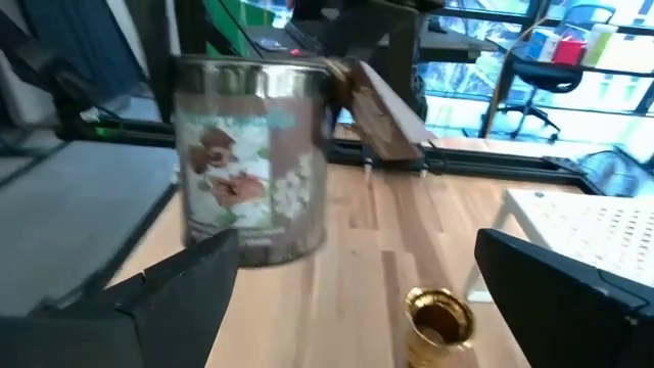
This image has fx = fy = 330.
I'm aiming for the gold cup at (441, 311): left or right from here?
right
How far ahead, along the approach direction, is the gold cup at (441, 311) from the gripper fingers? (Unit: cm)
about 3.2 centimetres
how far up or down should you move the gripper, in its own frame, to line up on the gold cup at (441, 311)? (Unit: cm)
5.9 centimetres down
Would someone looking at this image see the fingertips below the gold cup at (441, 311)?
no
